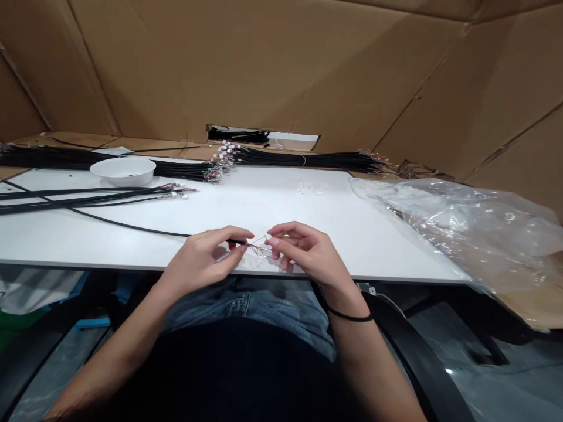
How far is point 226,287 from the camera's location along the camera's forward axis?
34.5 cm

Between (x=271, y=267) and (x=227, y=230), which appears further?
(x=271, y=267)

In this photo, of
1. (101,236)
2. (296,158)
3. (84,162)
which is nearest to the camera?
(101,236)

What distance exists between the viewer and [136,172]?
0.319 meters

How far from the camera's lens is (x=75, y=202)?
0.855 ft

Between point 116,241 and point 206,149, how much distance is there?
1.558 ft

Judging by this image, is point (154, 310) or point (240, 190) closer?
point (154, 310)

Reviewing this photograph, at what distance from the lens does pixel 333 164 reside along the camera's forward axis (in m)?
0.624

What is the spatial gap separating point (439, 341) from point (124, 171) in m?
1.532

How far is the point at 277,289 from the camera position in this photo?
35.8 centimetres

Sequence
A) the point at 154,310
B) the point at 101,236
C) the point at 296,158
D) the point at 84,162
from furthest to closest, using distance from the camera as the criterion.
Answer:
the point at 296,158, the point at 84,162, the point at 101,236, the point at 154,310

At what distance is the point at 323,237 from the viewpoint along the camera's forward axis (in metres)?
0.247

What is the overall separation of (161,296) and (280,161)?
518 mm

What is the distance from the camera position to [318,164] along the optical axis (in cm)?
61.3

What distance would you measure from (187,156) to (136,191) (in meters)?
0.265

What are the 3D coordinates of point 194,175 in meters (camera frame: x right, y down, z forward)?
(-0.210, -0.114, 0.414)

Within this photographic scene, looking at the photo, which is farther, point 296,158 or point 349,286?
point 296,158

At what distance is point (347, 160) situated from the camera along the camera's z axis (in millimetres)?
626

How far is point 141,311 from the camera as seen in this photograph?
0.594 ft

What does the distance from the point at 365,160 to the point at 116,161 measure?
68.2cm

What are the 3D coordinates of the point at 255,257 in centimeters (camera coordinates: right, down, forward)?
(-3.9, 9.0, 26.8)

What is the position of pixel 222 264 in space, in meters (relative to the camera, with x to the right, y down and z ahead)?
(-0.068, 0.081, 0.204)

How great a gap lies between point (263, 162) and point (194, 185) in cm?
24.6
